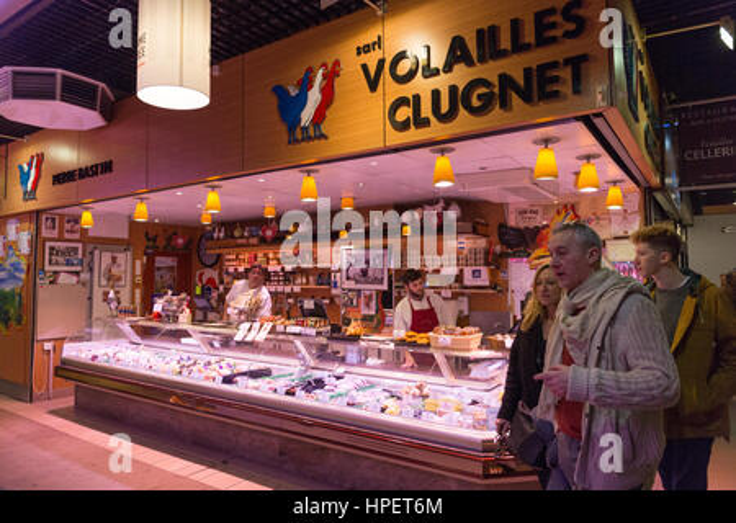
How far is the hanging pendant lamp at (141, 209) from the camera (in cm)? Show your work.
Edge pixels: (140, 198), (140, 222)
Physical size ≈ 29.4 cm
Size in the image = 222 - 198 = 24 px
Focal length ≈ 490 px
Depth = focal length · physical size / size in the image = 490 · 29.4 / 24 = 600.2 cm
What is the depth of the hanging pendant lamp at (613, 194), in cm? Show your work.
Edge pixels: (614, 181), (614, 210)
Physical size ≈ 29.7 cm
Size in the image = 210 - 181 = 29 px
Depth = focal length · physical size / size in the image = 490 · 29.7 / 29 = 501.8 cm
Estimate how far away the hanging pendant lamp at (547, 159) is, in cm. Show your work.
Edge pixels: (545, 137), (545, 181)
Physical size ≈ 31.9 cm
Size in the image = 181 - 137 = 44 px
Depth = focal length · physical size / size in the image = 490 · 31.9 / 44 = 355.2 cm
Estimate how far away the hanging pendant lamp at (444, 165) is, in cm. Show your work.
Edge pixels: (444, 147), (444, 188)
Physical size ≈ 31.4 cm
Size in the image = 188 - 147 = 41 px
Depth = focal length · physical size / size in the image = 490 · 31.4 / 41 = 375.3 cm
